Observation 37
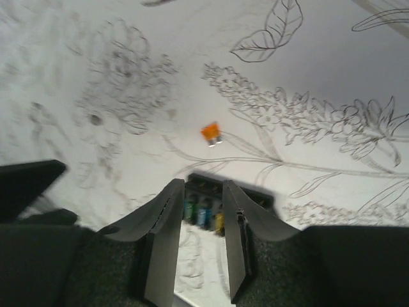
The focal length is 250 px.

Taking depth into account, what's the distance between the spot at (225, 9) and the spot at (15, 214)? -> 24.5 centimetres
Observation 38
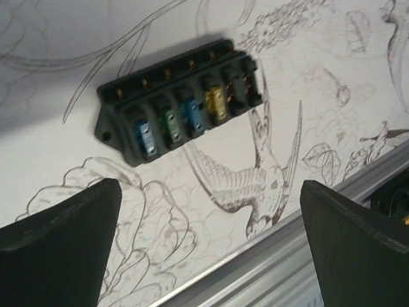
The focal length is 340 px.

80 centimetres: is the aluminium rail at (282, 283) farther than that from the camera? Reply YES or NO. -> NO
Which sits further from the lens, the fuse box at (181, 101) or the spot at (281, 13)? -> The spot at (281, 13)
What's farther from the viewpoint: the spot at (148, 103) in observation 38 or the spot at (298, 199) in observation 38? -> The spot at (298, 199) in observation 38
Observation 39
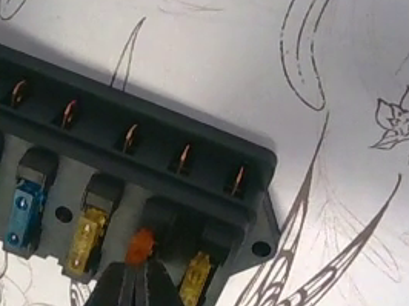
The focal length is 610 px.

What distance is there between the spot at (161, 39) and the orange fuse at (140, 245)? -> 5.4 centimetres
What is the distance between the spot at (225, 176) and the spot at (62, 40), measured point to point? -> 5.7 centimetres
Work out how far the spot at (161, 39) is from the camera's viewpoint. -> 15.8 centimetres
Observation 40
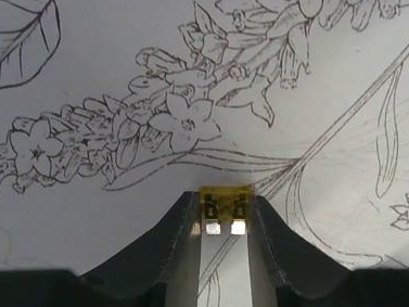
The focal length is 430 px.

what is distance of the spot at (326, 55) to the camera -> 13.8 centimetres
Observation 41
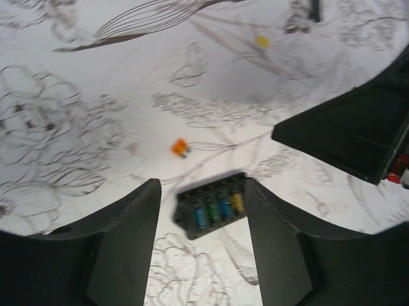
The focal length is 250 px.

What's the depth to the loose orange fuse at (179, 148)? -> 28.5 centimetres
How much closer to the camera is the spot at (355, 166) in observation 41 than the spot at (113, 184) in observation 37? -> 17.9 centimetres
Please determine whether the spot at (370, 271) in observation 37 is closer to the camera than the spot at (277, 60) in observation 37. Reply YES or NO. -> YES
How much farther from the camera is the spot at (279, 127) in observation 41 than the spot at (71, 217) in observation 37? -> 4.0 centimetres
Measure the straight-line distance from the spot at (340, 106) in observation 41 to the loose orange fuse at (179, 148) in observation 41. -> 16.9 centimetres
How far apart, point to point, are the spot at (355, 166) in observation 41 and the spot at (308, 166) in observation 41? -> 20.9 centimetres
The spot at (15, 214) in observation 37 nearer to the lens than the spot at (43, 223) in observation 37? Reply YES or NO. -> NO
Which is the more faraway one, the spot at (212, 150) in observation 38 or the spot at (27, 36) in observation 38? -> The spot at (212, 150) in observation 38
